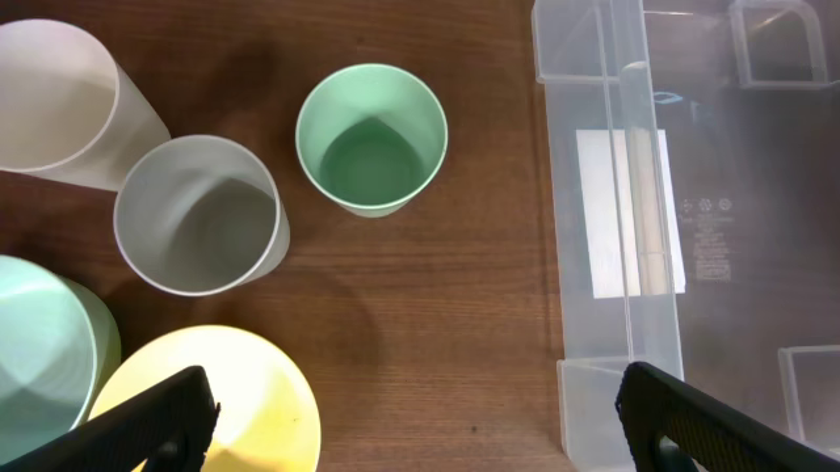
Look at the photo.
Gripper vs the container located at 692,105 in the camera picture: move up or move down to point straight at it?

up

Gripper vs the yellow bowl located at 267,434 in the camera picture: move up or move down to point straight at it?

down

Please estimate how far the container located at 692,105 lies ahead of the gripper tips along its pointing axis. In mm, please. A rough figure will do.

273

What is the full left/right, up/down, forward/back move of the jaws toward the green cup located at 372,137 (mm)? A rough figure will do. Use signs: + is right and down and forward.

-34, -5, +224

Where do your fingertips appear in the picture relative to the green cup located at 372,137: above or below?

below

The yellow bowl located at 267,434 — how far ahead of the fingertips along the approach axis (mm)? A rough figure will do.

115

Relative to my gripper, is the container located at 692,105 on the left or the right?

right

